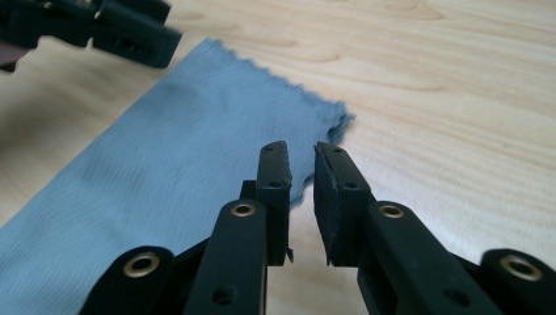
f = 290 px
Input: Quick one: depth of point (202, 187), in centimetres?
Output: Around 14.7 cm.
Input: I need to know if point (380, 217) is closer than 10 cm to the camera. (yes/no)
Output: Yes.
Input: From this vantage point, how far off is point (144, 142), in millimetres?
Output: Around 168 mm.
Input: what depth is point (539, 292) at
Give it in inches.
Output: Around 2.0 in.
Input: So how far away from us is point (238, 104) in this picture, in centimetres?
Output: Around 17.4 cm.
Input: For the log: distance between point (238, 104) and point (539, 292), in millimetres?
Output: Around 153 mm.
